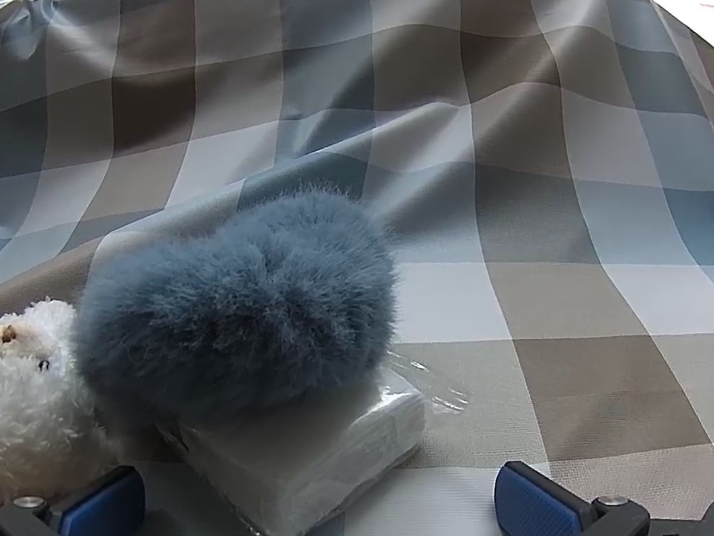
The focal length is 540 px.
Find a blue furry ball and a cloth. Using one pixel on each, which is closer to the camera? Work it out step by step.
Blue furry ball: at (267, 310), depth ≈ 11.9 cm
Cloth: at (646, 264), depth ≈ 24.0 cm
Depths: 11.9 < 24.0
Answer: blue furry ball
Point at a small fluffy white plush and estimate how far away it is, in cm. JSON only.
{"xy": [9, 425], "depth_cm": 13.0}
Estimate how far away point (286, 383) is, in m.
0.124
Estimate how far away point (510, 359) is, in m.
0.190
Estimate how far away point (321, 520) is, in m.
0.137
